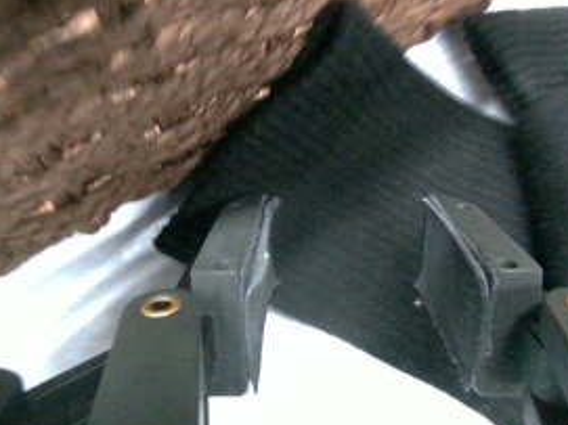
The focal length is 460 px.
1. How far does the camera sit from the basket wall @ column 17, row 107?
Approx. 2.9 inches.
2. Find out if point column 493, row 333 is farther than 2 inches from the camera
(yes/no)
Yes.
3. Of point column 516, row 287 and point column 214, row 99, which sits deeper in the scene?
Point column 214, row 99.
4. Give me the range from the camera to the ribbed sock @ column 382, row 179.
Approx. 4.0 inches.
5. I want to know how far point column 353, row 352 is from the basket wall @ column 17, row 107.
Approx. 3.3 inches.
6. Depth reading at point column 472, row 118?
Approx. 4.6 inches.
